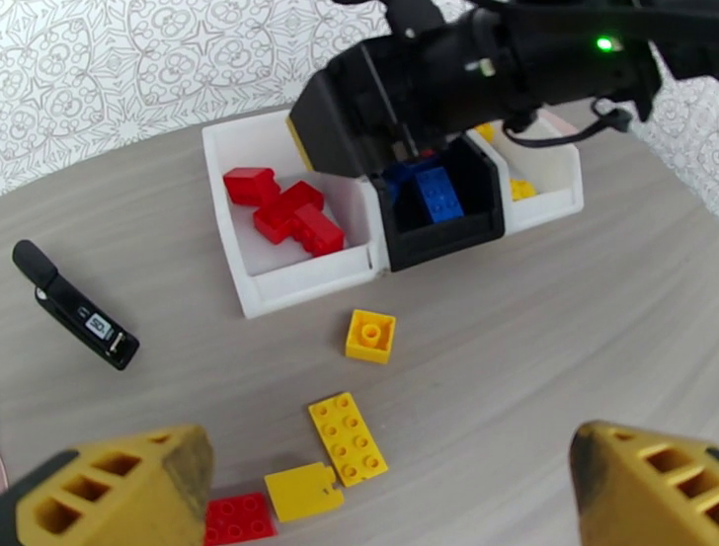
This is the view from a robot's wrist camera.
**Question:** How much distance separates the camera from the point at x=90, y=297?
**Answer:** Roughly 322 mm.

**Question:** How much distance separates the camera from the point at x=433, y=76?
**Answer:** Roughly 170 mm.

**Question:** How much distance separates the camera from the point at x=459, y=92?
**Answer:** Roughly 167 mm.

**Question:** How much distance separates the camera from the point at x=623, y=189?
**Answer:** Roughly 479 mm.

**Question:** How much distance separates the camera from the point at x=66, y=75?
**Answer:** Roughly 362 mm.

